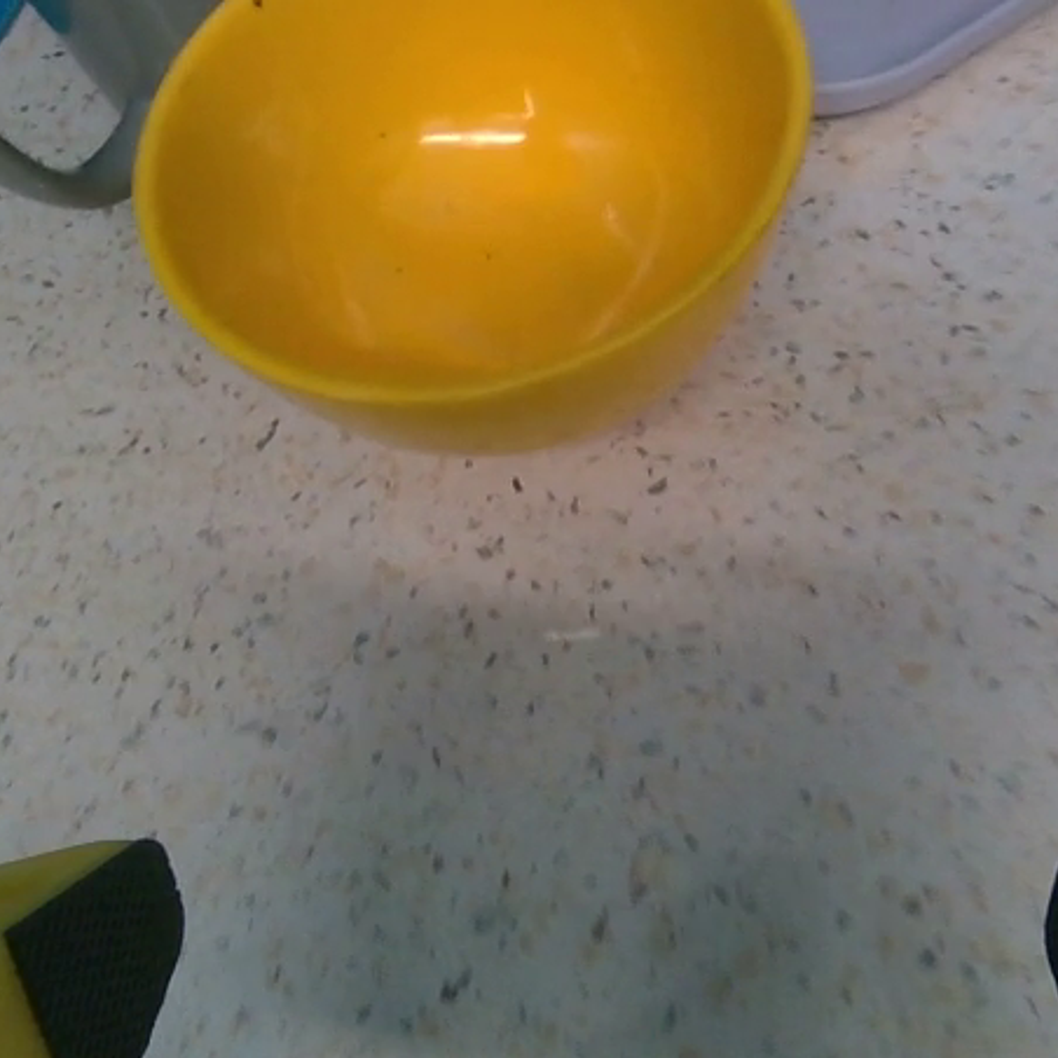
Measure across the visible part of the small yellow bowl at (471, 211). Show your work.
True size ≈ 10.0 cm
Edge pixels: (139, 225), (771, 225)
Size in the image = 771 − 139 = 632 px
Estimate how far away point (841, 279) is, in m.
0.193
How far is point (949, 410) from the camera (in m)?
0.179
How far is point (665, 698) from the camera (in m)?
0.165
